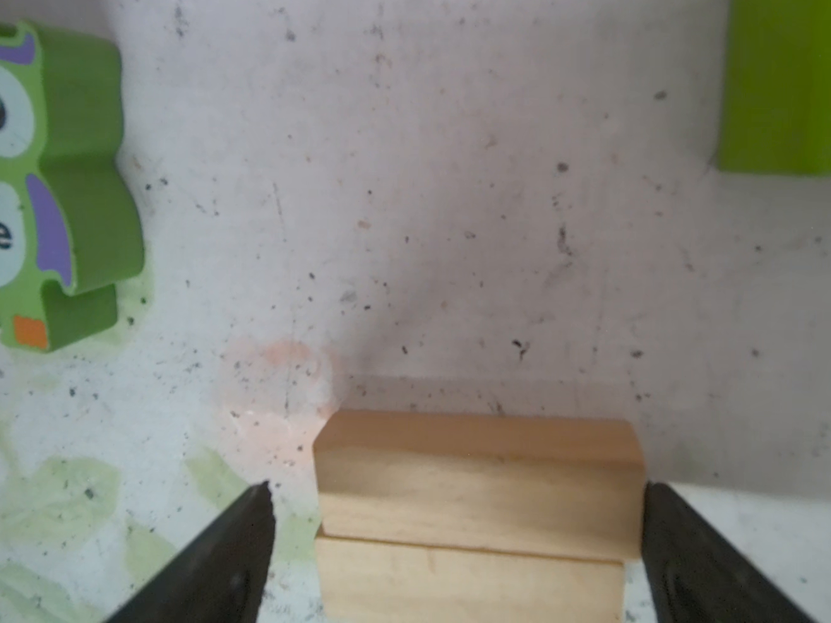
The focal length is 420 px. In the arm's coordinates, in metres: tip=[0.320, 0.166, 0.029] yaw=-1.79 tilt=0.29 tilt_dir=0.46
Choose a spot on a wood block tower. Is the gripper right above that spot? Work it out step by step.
Wood block tower: at (478, 481)
Where the gripper would land: (454, 498)
Offset right in the image ≈ 0.005 m
Offset up in the image ≈ 0.005 m
Image right, in the arm's axes = (cos(yaw), sin(yaw)) = (cos(-1.79), sin(-1.79)) = (-0.217, -0.976)
Image up, in the arm's axes = (-sin(yaw), cos(yaw)) = (0.976, -0.217)
Move = offset right × image right + offset up × image up = 0.005 × (-0.217, -0.976) + 0.005 × (0.976, -0.217) = (0.004, -0.006) m
New position = tip + move = (0.320, 0.166) + (0.004, -0.006) = (0.324, 0.160) m
Length of the move = √(0.004² + (-0.006)²) = 0.007 m
Lined up (within 0.02 m)? 0.007 < 0.02, so yes
